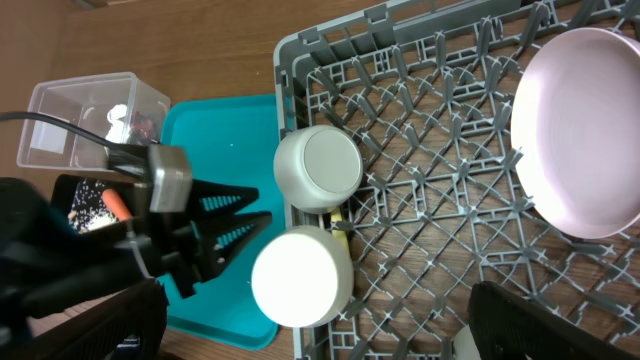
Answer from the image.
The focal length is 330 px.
What is the separation between the fingertips and the pinkish-white plate at x=576, y=105?

34.7 centimeters.

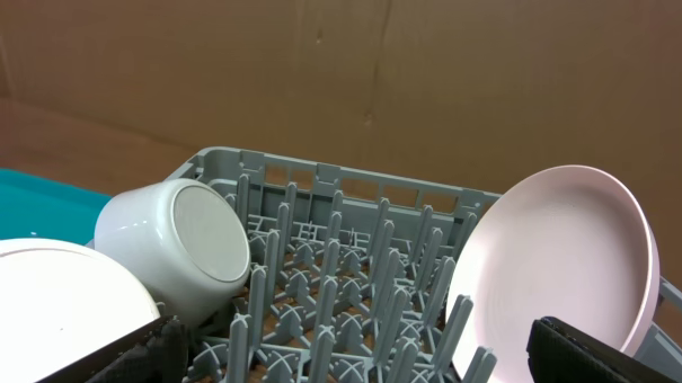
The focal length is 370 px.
What is the separation between the fingertips and the pinkish-white plate at x=559, y=258?

24.7 centimeters.

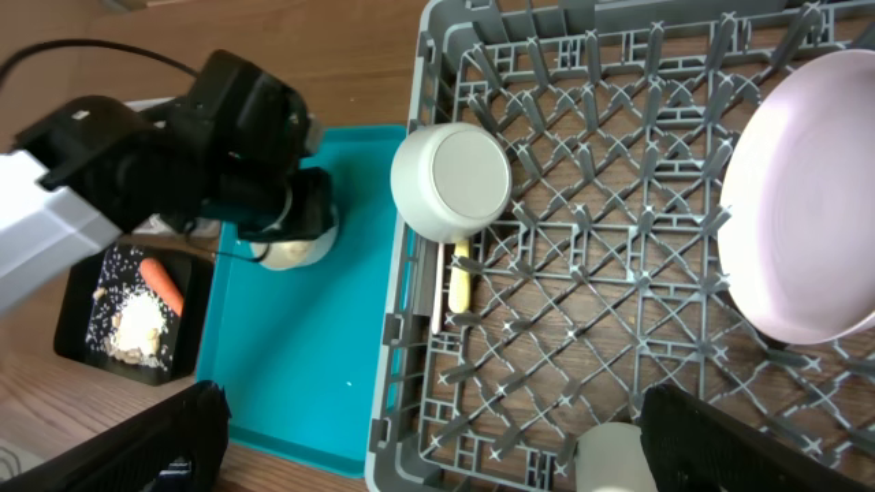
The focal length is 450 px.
What is the separation between the fingertips and the pinkish-white plate at x=797, y=196?

33.8 centimeters.

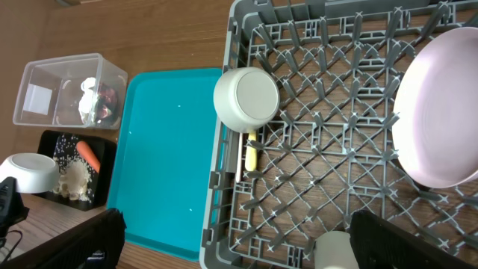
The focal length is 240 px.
What is the separation between the fingertips and the pale yellow utensil at x=251, y=152?

35.6 centimeters.

